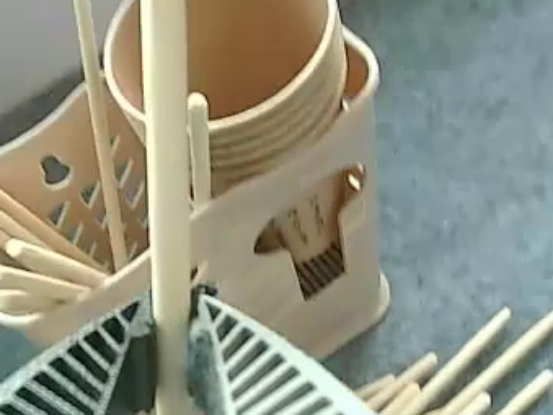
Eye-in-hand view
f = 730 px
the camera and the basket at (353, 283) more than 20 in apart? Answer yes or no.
no

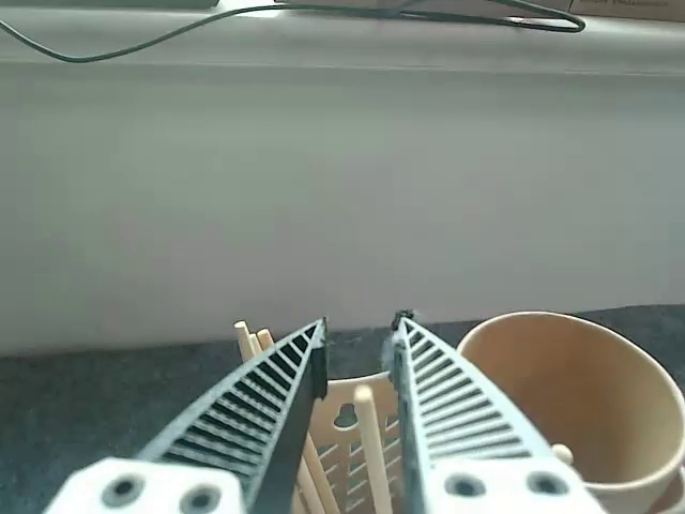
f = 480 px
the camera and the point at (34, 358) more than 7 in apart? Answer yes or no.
yes

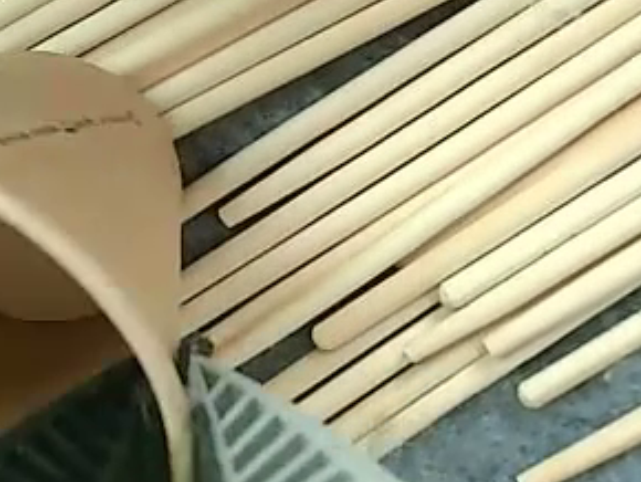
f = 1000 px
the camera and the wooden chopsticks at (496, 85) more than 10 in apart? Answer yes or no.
no

